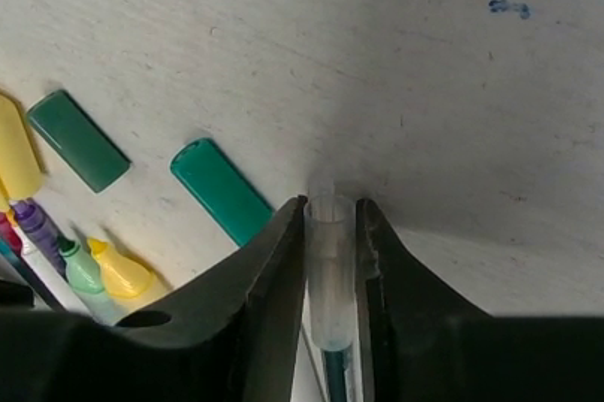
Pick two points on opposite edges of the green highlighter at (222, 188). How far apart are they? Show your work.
Real span ≈ 1.3 cm
Edges: (203, 206), (239, 173)
Span in pixels = √((239 − 203)² + (206 − 173)²) = 49 px
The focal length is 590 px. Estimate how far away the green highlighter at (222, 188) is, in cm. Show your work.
Distance from the camera = focal length × real span ÷ span in pixels = 590 × 1.3 ÷ 49 = 15.7 cm
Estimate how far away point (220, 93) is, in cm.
14.1
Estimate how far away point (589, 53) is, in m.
0.10
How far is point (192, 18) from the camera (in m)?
0.13
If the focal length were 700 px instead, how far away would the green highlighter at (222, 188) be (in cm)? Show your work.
Distance from the camera = focal length × real span ÷ span in pixels = 700 × 1.3 ÷ 49 = 18.6 cm
